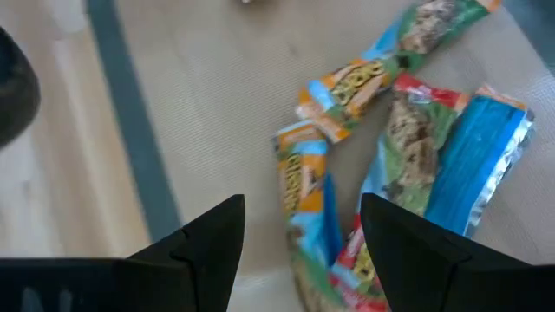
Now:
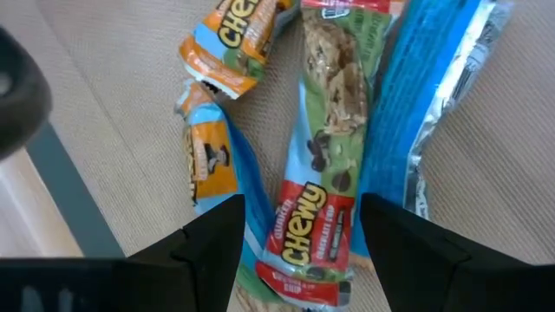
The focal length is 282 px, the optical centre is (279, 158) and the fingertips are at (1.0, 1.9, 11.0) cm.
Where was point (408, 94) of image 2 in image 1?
[470, 169]
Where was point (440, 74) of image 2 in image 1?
[494, 161]
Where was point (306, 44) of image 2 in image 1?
[392, 116]
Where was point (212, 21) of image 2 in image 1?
[327, 82]
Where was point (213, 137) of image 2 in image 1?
[318, 166]
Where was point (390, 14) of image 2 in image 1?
[456, 111]
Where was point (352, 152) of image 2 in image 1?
[421, 201]
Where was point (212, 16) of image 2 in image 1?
[328, 78]
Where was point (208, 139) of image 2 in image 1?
[314, 166]
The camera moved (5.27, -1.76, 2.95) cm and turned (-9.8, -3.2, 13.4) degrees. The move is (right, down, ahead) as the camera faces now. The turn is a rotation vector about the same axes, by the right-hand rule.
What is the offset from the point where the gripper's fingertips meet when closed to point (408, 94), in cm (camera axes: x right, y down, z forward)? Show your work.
Same point in image 1: (470, 169)
Lens distortion: small
With the camera's turn undone = (470, 169) rotated by (9.8, 3.2, -13.4) degrees = (490, 71)
Parallax in x = 490 - 408 = 82 px
Pixels from centre = 490 - 279 = 211 px
Depth = (focal length * move right - pixels from centre * move ahead) / parallax = (282 * 5.27 - 211 * 2.95) / 82 = (1486.14 - 622.45) / 82 = 863.69 / 82 = 10.5 cm
Right of the camera = (x - centre x) * depth / focal length = (408 - 279) * 10.5 / 282 = 4.8 cm
Down from the camera = (y - centre y) * depth / focal length = (94 - 158) * 10.5 / 282 = -2.4 cm
From the fingertips = (right, down, depth) - fingertips = (4.8, -2.4, 10.5) - (1.0, 1.9, 11.0) = (3.8, -4.3, -0.5) cm
If I closed now, would that point be between the fingertips? no
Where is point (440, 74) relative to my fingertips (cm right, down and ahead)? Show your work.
Same point in image 1: (494, 161)
Lens distortion: small
With the camera's turn undone = (494, 161) rotated by (9.8, 3.2, -13.4) degrees = (515, 56)
Parallax in x = 515 - 440 = 75 px
Pixels from centre = 515 - 279 = 236 px
Depth = (focal length * move right - pixels from centre * move ahead) / parallax = (282 * 5.27 - 236 * 2.95) / 75 = (1486.14 - 696.2) / 75 = 789.94 / 75 = 10.5 cm
Right of the camera = (x - centre x) * depth / focal length = (440 - 279) * 10.5 / 282 = 6.0 cm
Down from the camera = (y - centre y) * depth / focal length = (74 - 158) * 10.5 / 282 = -3.1 cm
From the fingertips = (right, down, depth) - fingertips = (6.0, -3.1, 10.5) - (1.0, 1.9, 11.0) = (5.0, -5.0, -0.5) cm
If I closed now, would that point be between the fingertips? no
